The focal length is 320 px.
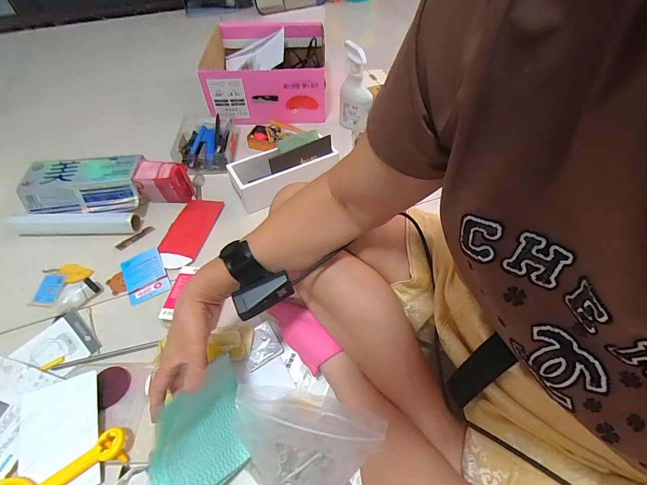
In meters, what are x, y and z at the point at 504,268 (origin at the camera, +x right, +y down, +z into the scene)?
(0.128, 0.019, 0.228)

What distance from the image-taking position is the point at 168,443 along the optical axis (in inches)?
14.81

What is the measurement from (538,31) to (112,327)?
0.66m

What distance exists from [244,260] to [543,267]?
0.29 m

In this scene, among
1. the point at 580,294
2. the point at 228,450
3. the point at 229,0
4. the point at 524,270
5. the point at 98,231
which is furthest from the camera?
the point at 229,0

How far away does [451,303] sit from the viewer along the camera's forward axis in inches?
15.80

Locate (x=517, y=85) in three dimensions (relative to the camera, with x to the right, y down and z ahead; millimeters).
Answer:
(105, -85, 174)

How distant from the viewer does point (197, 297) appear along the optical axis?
37.5 centimetres

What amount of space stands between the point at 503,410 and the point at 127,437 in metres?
0.49

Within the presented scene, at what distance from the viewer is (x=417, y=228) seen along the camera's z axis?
0.45 meters

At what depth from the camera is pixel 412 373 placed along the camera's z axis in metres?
0.41

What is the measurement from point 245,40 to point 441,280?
980mm

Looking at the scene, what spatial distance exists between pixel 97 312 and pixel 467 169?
0.63 meters

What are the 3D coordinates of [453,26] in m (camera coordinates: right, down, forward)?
(0.072, -0.120, 0.178)

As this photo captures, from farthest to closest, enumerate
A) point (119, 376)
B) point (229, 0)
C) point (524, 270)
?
1. point (229, 0)
2. point (119, 376)
3. point (524, 270)

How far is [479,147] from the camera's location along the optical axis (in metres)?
0.20

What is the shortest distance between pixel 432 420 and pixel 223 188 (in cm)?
63.1

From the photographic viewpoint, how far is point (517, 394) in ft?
1.08

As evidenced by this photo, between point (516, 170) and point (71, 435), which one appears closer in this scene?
point (516, 170)

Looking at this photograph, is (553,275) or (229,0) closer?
(553,275)

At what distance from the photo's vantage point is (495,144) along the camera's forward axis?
196 mm

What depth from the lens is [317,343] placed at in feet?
1.52

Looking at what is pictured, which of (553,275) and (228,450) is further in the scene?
(228,450)
